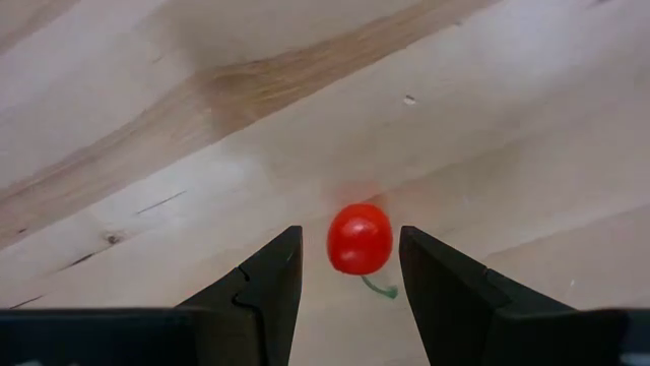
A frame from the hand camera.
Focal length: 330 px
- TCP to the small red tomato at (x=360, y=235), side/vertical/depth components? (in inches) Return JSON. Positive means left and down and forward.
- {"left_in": 0.0, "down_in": 0.0, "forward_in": 0.2}
